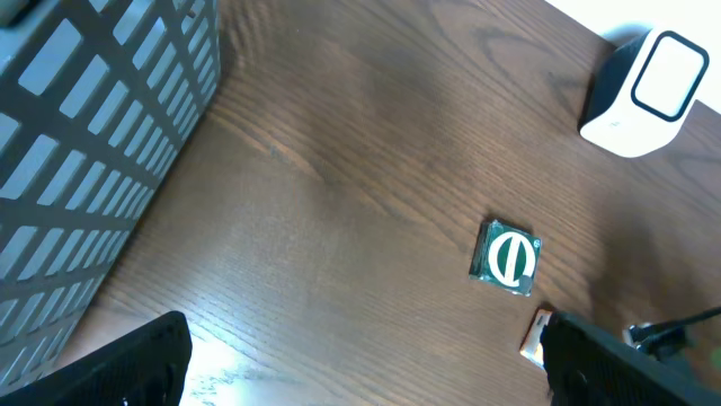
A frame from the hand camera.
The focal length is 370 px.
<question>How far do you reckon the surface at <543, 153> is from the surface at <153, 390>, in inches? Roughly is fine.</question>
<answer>About 18 inches</answer>
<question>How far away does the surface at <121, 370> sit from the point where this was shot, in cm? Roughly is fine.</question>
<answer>About 7 centimeters</answer>
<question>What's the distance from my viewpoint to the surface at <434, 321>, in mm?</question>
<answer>About 381 millimeters</answer>
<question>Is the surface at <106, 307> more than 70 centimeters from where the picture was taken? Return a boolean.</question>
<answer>False</answer>
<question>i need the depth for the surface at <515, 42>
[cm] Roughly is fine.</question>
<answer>About 45 centimeters</answer>
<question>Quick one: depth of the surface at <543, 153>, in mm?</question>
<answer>About 438 millimeters</answer>
